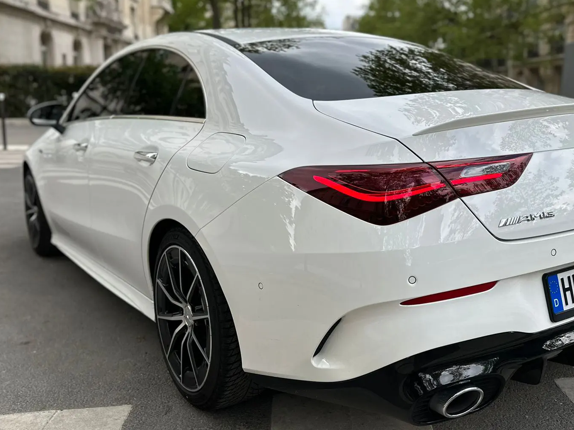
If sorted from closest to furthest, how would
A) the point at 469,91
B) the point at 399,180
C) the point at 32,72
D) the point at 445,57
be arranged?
the point at 399,180
the point at 469,91
the point at 445,57
the point at 32,72

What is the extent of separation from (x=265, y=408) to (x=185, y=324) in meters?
0.47

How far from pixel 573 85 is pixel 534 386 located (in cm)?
1709

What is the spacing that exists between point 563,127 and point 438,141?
537 millimetres

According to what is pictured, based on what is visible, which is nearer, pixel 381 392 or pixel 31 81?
pixel 381 392

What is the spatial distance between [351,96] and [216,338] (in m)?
1.02

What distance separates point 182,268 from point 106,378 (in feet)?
2.60

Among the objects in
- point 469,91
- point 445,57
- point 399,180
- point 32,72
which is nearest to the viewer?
point 399,180

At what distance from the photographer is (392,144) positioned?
6.46 ft

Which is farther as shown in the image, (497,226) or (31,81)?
(31,81)

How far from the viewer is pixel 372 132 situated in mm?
2038

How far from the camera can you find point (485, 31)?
32741 mm

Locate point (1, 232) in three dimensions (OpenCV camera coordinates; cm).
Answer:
(-261, 16, 619)

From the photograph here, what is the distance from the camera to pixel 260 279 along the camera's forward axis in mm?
2145

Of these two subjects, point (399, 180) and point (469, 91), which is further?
point (469, 91)

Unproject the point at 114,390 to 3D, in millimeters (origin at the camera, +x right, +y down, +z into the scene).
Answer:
(-753, 766, 2955)

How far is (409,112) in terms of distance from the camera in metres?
2.18

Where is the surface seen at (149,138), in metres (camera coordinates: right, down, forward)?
(-0.63, -0.36, 3.04)

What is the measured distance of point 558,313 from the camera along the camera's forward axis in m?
2.07

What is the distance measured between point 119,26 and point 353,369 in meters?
42.1

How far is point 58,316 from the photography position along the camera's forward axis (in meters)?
3.96

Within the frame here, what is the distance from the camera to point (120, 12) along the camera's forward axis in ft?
140

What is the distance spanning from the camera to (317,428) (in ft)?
8.29
